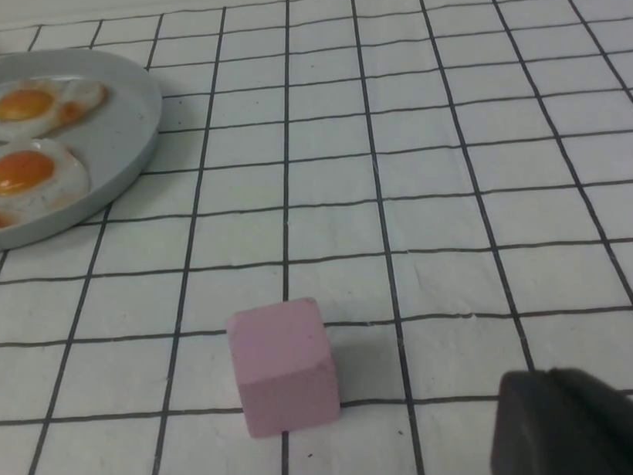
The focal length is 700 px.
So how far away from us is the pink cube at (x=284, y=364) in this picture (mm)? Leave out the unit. 242
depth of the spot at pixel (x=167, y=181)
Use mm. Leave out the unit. 381
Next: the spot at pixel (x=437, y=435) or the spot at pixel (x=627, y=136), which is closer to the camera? spot at pixel (x=437, y=435)
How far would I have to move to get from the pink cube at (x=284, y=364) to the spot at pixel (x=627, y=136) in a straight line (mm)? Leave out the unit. 237
